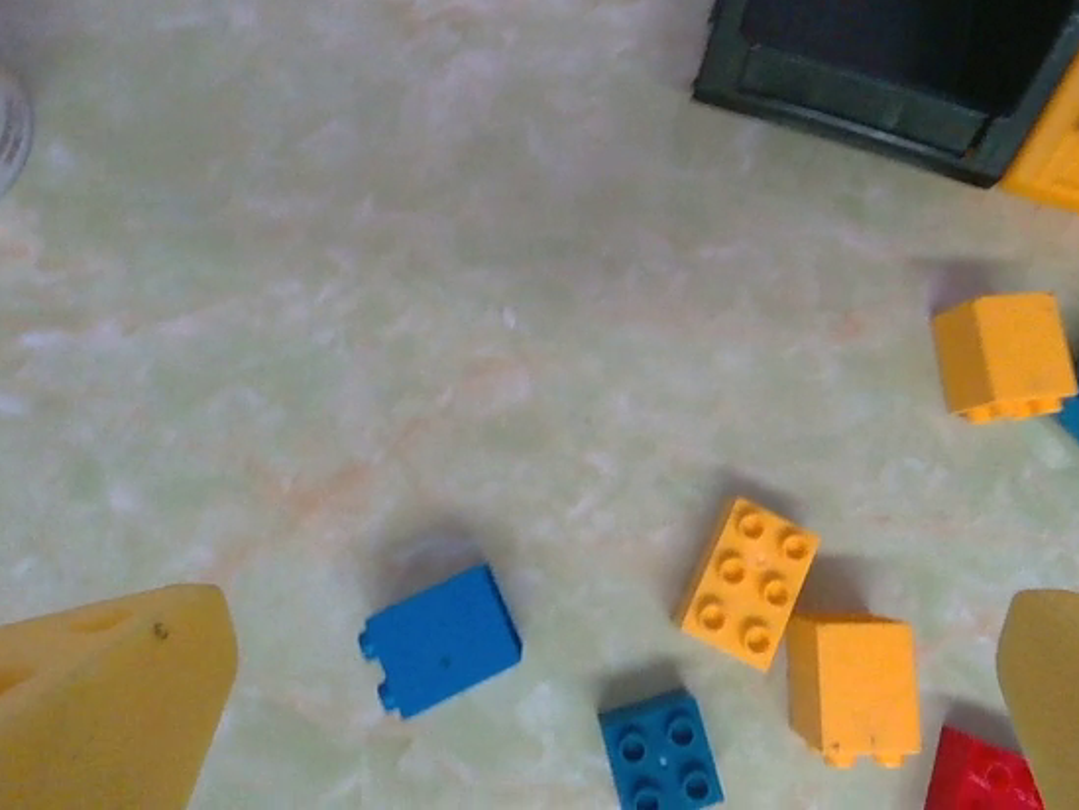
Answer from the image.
Scanning the picture left to right like English text, which would you reach first, the yellow brick near (751, 573) or the blue lego near (441, 641)?
the blue lego
Would a coin placed midway between the blue lego near (441, 641) and the yellow brick near (751, 573) be on the right of the yellow brick near (751, 573) in the photo?
no
